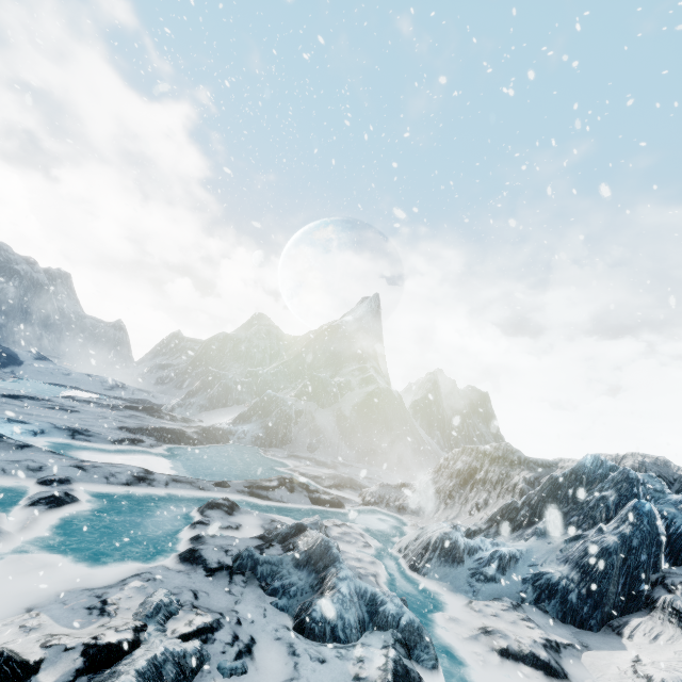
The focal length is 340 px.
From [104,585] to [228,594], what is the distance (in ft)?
7.64

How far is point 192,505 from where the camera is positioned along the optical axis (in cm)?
1305

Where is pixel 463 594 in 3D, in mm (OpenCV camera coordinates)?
(3631, 7532, 10148)

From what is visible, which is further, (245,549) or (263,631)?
(245,549)

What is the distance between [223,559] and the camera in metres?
8.05

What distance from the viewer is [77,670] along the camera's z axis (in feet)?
14.1

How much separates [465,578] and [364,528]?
526 centimetres

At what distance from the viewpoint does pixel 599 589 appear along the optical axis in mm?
10094

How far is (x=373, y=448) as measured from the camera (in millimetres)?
41250

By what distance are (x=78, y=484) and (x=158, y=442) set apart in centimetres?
1193

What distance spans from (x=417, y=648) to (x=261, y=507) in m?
9.59

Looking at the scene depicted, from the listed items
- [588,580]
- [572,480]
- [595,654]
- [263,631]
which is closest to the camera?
[263,631]

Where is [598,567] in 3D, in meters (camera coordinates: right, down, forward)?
(7.94, 6.99, 10.52)

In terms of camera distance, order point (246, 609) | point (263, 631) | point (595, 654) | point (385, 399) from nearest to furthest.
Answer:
point (263, 631)
point (246, 609)
point (595, 654)
point (385, 399)

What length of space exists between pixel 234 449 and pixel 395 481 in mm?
15287

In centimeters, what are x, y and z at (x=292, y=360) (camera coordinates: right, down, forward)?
(-914, 371, 6425)

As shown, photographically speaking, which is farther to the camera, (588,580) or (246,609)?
(588,580)

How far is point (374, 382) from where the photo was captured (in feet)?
174

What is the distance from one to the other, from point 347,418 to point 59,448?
31169 millimetres

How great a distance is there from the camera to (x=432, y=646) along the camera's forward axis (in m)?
6.72

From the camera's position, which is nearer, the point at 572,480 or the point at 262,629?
the point at 262,629

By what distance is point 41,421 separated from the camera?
19.0 meters

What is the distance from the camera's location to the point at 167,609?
5879 millimetres
